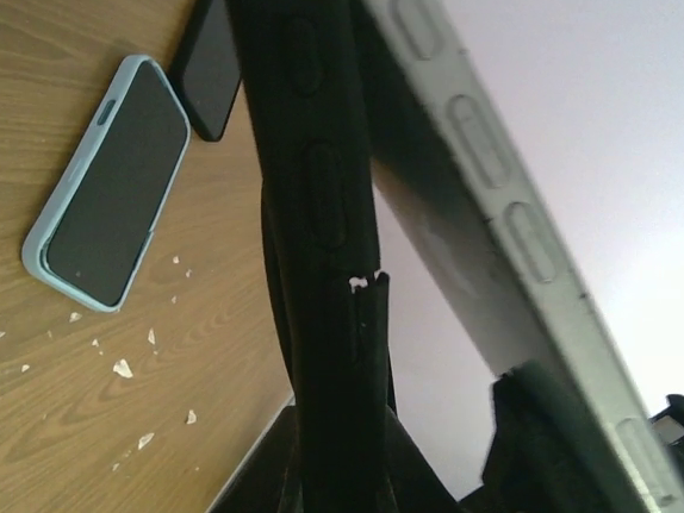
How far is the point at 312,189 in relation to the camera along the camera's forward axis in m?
0.056

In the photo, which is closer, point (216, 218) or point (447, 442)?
point (216, 218)

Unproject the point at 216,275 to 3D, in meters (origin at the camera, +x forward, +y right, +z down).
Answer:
(0.431, -0.116, 0.018)

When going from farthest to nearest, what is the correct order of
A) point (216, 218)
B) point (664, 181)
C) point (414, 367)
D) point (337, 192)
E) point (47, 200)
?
1. point (414, 367)
2. point (664, 181)
3. point (216, 218)
4. point (47, 200)
5. point (337, 192)

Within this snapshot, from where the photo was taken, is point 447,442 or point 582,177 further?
point 447,442

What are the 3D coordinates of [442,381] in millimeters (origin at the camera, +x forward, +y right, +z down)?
(770, 166, 207)

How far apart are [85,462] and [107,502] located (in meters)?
0.047

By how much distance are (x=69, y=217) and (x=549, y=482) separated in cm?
24.2

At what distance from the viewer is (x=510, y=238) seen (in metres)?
0.076

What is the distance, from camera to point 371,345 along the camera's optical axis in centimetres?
6.1

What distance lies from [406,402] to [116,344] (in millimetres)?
587

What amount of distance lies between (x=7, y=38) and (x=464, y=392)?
2.401ft

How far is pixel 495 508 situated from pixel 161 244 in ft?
0.926

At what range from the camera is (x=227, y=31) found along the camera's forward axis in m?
0.379

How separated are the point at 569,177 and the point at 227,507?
0.697 meters

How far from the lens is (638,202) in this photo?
0.643 m

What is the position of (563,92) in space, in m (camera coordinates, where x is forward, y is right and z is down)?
(0.635, 0.298, -0.222)

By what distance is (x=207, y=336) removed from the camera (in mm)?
427

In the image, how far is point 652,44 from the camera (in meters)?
0.600

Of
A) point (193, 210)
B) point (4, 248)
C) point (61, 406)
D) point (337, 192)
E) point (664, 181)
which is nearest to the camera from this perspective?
point (337, 192)

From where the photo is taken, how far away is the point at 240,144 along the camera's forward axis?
0.450 metres

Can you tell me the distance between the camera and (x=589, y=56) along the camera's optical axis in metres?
0.618

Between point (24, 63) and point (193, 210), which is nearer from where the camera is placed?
point (24, 63)
